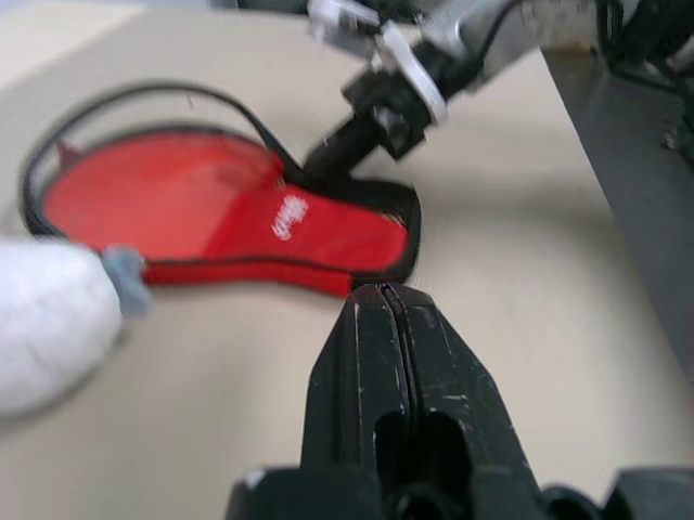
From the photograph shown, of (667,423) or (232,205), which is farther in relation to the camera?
(232,205)

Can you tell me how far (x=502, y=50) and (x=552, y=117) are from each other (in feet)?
0.70

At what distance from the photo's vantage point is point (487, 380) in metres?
0.07

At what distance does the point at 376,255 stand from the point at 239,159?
0.474 feet

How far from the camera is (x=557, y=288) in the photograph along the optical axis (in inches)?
11.05

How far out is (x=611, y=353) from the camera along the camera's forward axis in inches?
9.81

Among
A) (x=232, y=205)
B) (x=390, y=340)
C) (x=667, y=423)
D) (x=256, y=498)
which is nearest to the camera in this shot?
(x=256, y=498)

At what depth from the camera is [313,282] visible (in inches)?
10.35

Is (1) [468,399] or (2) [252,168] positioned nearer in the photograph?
(1) [468,399]

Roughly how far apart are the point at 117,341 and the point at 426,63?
0.24 metres

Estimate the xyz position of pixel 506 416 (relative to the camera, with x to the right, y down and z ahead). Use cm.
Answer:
(2.3, 2.3, 6.2)

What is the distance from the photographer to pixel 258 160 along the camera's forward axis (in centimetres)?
33.7

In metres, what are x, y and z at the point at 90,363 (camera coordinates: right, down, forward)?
(-0.122, 0.049, 0.199)

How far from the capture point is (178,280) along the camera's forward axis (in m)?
0.26

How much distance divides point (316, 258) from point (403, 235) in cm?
6.4

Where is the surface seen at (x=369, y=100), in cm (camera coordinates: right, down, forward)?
(1.4, -10.4, 27.6)

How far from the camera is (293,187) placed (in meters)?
0.32

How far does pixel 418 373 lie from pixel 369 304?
0.02 meters

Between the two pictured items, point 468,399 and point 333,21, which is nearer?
point 468,399

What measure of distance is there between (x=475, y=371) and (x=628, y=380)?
224 mm

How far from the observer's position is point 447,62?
26.9 centimetres

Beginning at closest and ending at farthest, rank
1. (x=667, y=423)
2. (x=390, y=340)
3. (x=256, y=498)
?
(x=256, y=498)
(x=390, y=340)
(x=667, y=423)

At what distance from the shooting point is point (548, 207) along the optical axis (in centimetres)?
33.8
